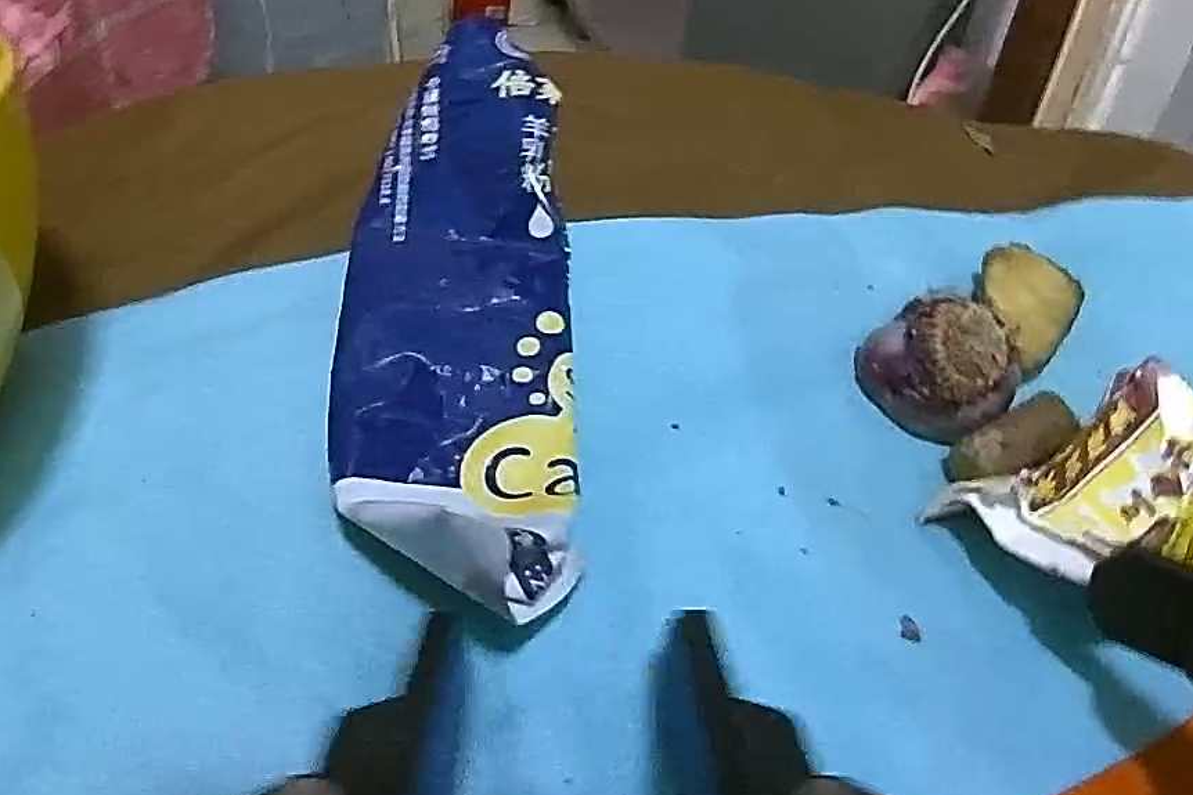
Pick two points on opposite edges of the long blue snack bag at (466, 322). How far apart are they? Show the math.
Real size: about 4.2 cm
Endpoints: (337, 326), (570, 320)
Apparent size = sqrt((570 - 337)^2 + (326 - 320)^2) = 233 px
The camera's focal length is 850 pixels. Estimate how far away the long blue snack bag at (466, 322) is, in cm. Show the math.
Distance from the camera = focal length * real size / apparent size = 850 * 4.2 / 233 = 15.3 cm
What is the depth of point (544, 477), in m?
0.14
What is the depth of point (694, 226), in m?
0.20
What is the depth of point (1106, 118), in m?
0.78
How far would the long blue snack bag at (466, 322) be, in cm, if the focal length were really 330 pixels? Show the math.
Distance from the camera = focal length * real size / apparent size = 330 * 4.2 / 233 = 5.9 cm
